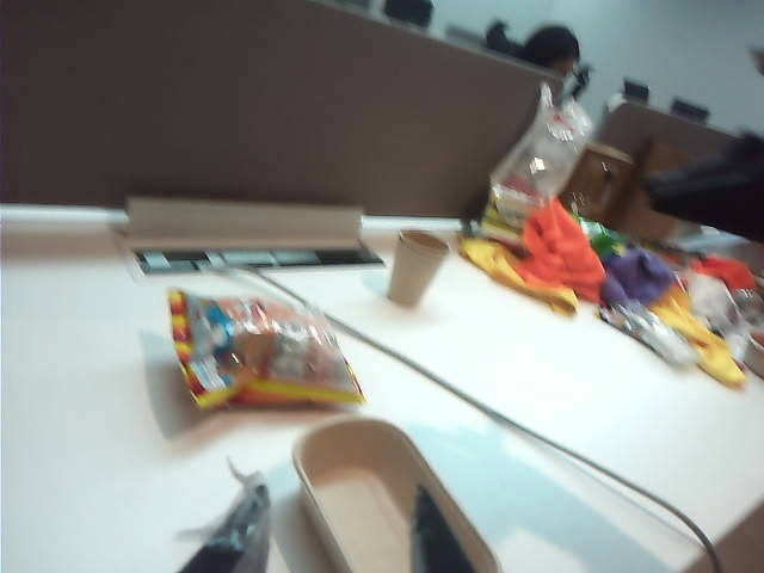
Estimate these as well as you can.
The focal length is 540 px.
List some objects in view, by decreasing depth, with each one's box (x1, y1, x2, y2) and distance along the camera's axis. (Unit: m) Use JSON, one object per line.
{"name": "red cloth", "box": [691, 255, 756, 290], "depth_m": 1.197}
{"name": "clear plastic bag", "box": [684, 271, 750, 359], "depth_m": 1.084}
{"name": "clear plastic bag", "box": [488, 84, 593, 228], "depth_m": 1.041}
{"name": "purple cloth", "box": [600, 249, 676, 304], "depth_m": 1.018}
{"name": "yellow cloth", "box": [649, 285, 745, 388], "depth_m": 1.015}
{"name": "yellow cloth", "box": [461, 239, 578, 315], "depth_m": 1.000}
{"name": "red cloth", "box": [517, 198, 605, 302], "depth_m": 0.994}
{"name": "clear plastic bag", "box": [598, 302, 700, 366], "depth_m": 0.965}
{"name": "brown paper cup", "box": [388, 230, 450, 306], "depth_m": 0.735}
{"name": "snack bag", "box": [168, 290, 364, 408], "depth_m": 0.491}
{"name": "beige rectangular tray", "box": [294, 417, 500, 573], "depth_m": 0.476}

